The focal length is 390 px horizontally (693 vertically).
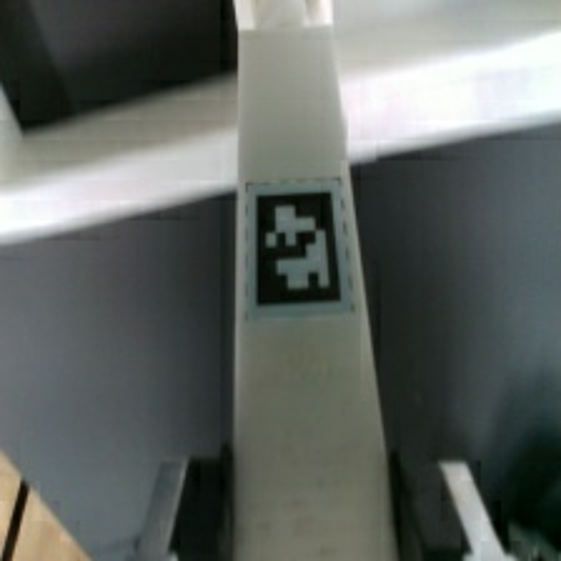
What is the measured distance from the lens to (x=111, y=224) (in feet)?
0.877

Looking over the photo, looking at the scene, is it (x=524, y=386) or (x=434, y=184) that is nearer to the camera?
(x=434, y=184)

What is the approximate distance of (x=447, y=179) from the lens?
253 millimetres

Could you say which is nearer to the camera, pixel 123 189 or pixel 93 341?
pixel 123 189

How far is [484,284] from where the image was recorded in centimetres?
29.6

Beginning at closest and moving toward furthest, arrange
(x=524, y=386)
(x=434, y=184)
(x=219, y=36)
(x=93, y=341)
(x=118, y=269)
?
(x=219, y=36), (x=434, y=184), (x=118, y=269), (x=93, y=341), (x=524, y=386)

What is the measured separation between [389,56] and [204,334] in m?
0.192

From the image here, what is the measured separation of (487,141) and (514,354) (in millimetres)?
143

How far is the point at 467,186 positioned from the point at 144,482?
353mm

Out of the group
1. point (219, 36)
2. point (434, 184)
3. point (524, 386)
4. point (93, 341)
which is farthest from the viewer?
point (524, 386)

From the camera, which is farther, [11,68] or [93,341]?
[93,341]

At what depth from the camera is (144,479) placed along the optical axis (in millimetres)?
421

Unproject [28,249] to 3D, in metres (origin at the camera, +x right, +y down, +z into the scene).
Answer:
(-0.178, -0.011, 0.277)

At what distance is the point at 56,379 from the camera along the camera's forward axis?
1.127ft

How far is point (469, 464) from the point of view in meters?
0.414

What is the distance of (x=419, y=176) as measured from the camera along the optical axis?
0.824 feet

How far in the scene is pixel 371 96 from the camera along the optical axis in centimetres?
19.5

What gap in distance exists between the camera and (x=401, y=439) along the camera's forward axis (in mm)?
391

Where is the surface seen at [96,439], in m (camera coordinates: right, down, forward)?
(-0.183, 0.089, 0.386)

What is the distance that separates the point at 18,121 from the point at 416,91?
0.730 feet

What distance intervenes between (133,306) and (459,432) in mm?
306

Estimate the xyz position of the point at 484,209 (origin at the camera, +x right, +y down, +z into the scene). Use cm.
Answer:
(13.3, -2.5, 26.3)

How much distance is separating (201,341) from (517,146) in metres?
0.236
